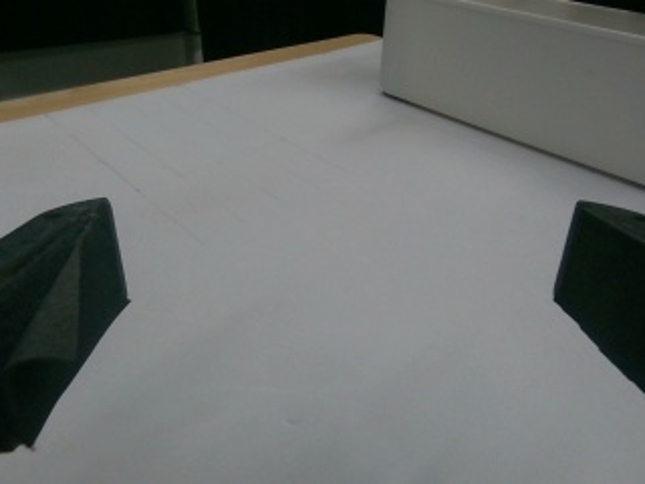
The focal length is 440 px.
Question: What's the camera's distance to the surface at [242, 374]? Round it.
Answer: 18 centimeters, roughly.

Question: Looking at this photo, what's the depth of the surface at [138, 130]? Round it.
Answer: I'd estimate 34 centimeters.

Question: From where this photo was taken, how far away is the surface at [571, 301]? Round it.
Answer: Estimated at 9 centimeters.

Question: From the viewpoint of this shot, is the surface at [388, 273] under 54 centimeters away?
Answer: Yes

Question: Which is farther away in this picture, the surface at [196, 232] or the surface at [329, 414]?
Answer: The surface at [196, 232] is farther.

